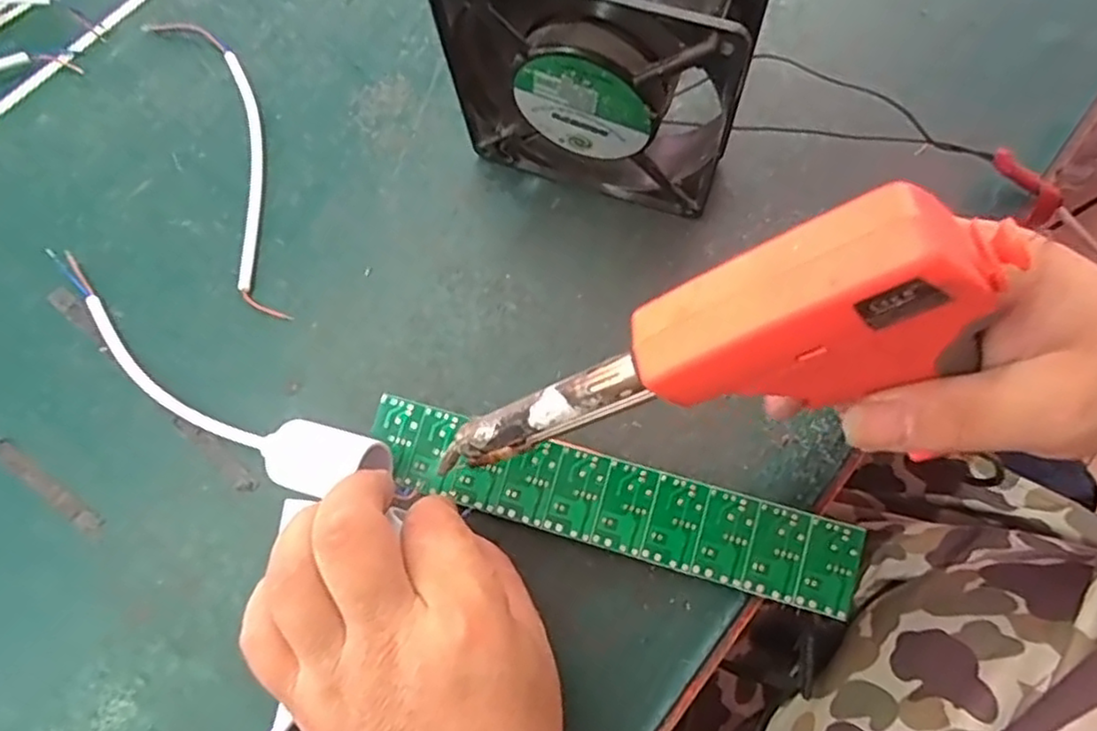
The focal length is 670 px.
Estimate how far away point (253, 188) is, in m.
0.351
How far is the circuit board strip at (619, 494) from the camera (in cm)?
27.5
